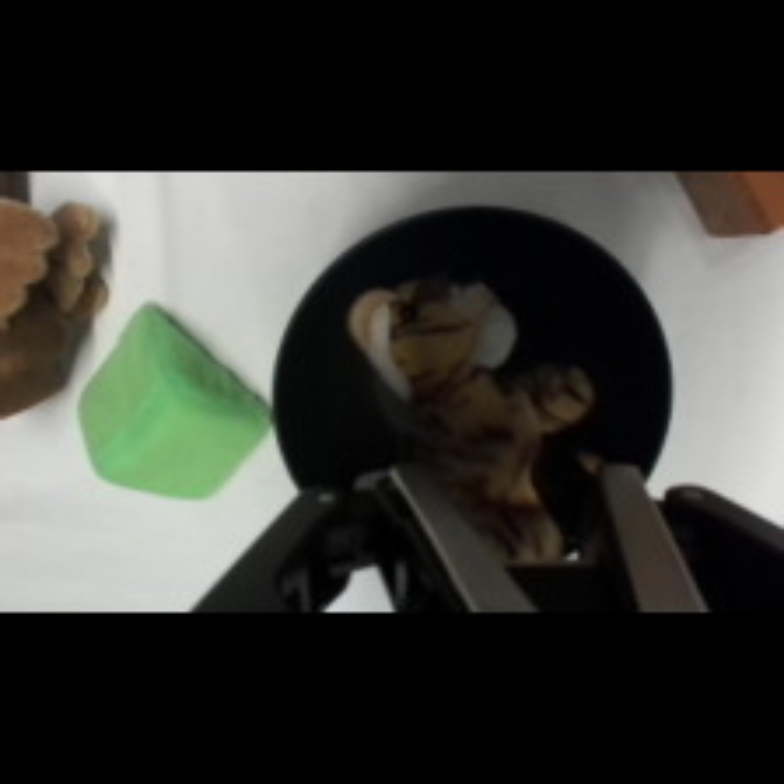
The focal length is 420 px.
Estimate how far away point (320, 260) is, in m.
0.24
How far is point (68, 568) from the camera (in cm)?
30.6
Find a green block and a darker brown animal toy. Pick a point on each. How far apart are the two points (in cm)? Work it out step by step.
Green block: at (166, 404), depth ≈ 21.4 cm
Darker brown animal toy: at (50, 299), depth ≈ 22.4 cm
Difference in the image plane ≈ 8.7 cm
Depth difference = 22.4 - 21.4 = 1.0 cm
Distance = √(difference in the image plane² + depth difference²) = √(8.7² + 1.0²) = 8.8 cm
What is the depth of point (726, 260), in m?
0.23
